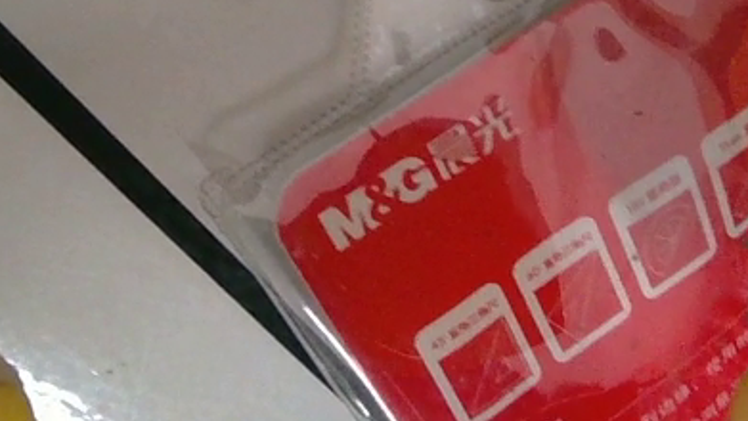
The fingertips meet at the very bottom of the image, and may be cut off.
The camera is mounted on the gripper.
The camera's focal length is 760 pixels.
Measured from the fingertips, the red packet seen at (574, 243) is 34 mm away.
